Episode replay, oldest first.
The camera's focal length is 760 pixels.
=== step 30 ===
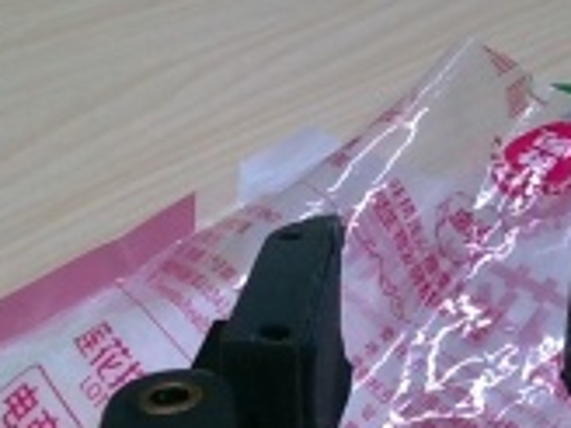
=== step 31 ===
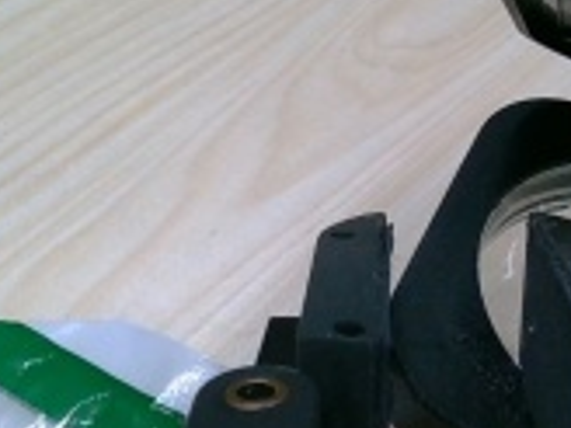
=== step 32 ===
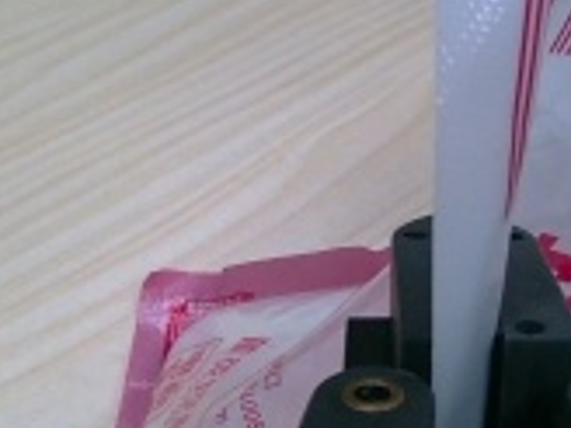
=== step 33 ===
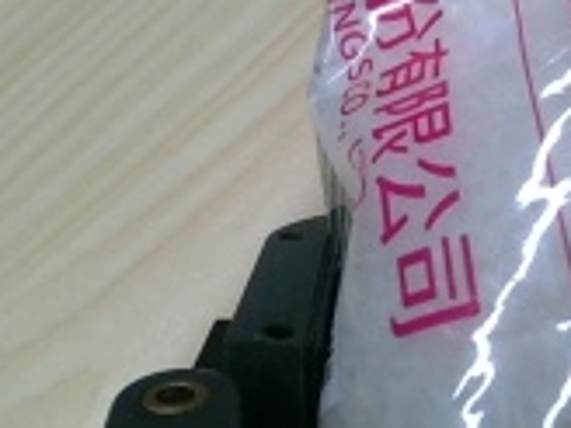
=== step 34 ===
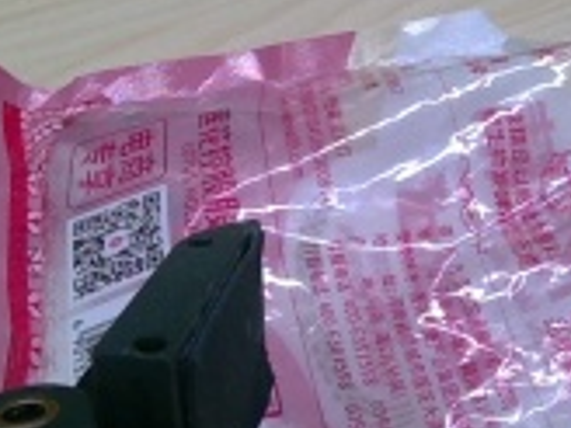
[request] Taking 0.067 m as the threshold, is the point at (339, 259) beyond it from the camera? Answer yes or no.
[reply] yes
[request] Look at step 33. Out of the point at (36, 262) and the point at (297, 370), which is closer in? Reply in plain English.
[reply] Pretty sure it's the point at (297, 370).
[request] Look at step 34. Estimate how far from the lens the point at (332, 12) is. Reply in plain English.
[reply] About 0.276 m.
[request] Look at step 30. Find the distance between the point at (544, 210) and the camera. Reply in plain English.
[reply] 0.181 m, roughly.
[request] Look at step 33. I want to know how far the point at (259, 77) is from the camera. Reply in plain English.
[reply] 0.188 m, roughly.
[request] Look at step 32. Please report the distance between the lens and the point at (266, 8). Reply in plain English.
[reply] 0.329 m from the camera.
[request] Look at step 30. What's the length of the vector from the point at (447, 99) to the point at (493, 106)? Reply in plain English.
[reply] Just about 0.017 m.
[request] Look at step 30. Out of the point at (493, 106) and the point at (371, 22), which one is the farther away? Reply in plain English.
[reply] The point at (371, 22) is deeper.
